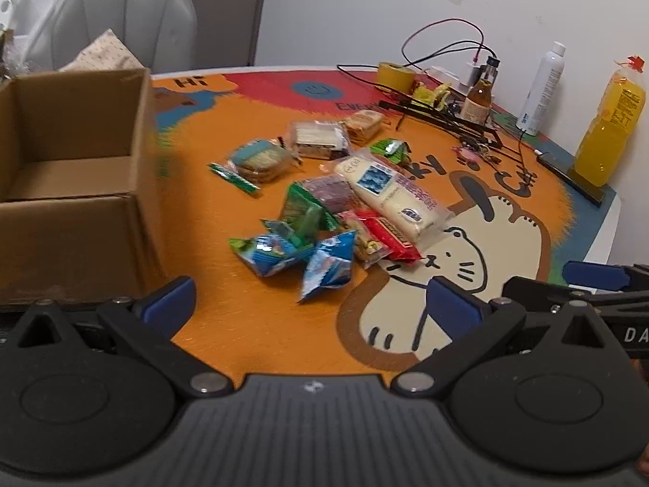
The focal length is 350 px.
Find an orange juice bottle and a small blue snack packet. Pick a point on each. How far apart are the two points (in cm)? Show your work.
Orange juice bottle: at (601, 148), depth ~ 55.2 cm
Small blue snack packet: at (330, 266), depth ~ 24.3 cm
Difference across the image ~ 61.3 cm
Depth difference = 55.2 - 24.3 = 30.9 cm
Straight-line distance = sqrt(difference across the image**2 + depth difference**2) = sqrt(61.3**2 + 30.9**2) = 68.6 cm
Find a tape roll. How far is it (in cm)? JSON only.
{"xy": [391, 75], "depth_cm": 67.7}
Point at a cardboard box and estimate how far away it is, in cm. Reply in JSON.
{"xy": [49, 206], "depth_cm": 13.7}
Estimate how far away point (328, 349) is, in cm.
22.4
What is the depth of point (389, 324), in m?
0.249
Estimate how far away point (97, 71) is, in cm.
28.0
